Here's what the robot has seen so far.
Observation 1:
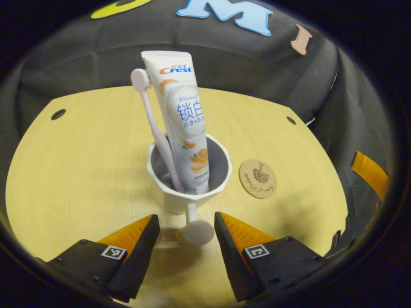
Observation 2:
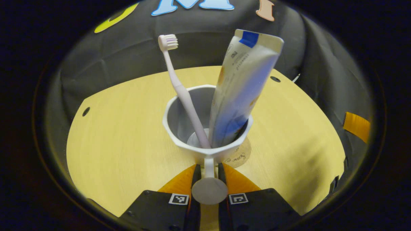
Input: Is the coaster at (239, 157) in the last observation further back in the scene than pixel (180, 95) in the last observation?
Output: yes
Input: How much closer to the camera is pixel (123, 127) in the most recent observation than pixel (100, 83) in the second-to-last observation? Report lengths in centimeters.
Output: 15.4 centimeters
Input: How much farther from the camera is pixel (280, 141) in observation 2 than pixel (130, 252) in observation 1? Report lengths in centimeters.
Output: 14.0 centimeters
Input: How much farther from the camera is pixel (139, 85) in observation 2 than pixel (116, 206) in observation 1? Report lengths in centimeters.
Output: 18.1 centimeters
